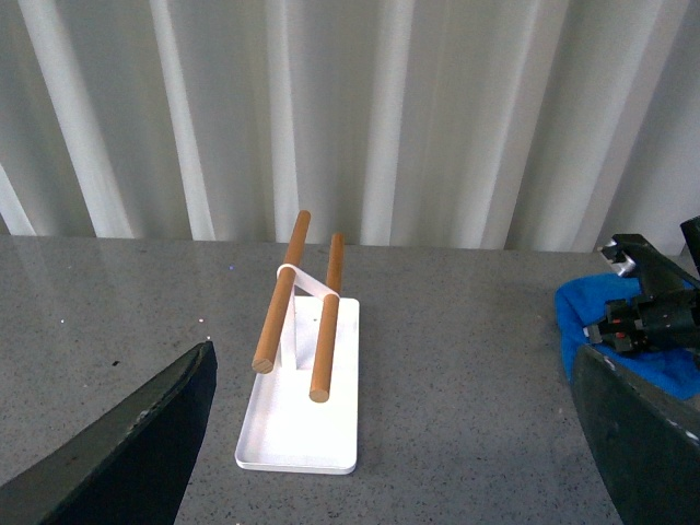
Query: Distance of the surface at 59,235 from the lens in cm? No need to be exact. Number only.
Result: 73
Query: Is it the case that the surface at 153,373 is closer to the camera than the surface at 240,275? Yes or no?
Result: yes
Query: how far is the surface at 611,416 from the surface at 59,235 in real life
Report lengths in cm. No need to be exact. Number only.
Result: 85
